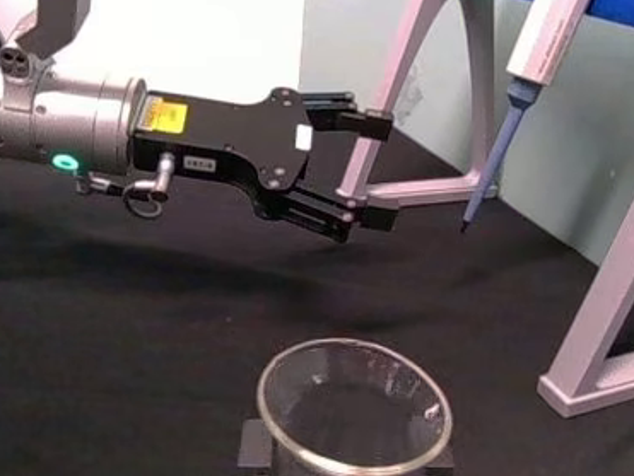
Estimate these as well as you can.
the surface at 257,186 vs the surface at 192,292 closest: surface at 257,186
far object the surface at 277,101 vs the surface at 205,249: surface at 205,249
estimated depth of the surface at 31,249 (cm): 49.3
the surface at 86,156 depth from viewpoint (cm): 36.2
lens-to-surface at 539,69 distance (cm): 39.7
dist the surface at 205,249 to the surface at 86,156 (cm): 16.7
